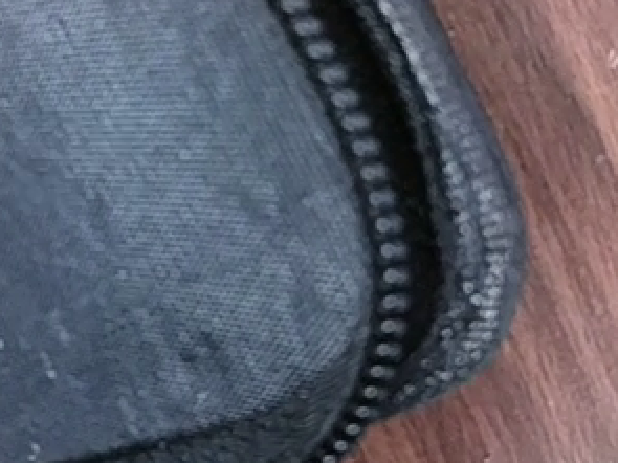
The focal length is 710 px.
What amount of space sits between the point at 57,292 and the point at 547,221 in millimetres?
65

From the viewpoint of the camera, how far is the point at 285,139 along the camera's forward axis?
0.275ft

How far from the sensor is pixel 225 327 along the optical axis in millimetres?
89

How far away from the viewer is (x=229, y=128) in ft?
0.28

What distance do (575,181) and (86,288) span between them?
0.07m

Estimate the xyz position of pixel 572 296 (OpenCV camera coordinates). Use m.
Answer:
(0.036, 0.009, 0.094)

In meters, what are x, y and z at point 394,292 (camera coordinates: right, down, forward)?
(0.010, 0.007, 0.085)

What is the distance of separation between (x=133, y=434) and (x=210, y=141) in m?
0.04

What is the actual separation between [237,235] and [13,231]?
0.03 metres

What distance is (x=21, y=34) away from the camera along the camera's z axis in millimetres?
82

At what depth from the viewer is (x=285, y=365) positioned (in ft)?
0.29

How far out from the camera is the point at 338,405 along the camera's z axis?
0.09 metres

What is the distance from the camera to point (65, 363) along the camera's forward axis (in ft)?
0.29

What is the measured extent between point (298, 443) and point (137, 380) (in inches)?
0.91

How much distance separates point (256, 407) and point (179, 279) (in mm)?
19

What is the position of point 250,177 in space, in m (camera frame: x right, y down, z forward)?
(-0.007, -0.007, 0.085)

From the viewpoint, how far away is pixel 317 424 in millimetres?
86

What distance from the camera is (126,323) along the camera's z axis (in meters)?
0.09
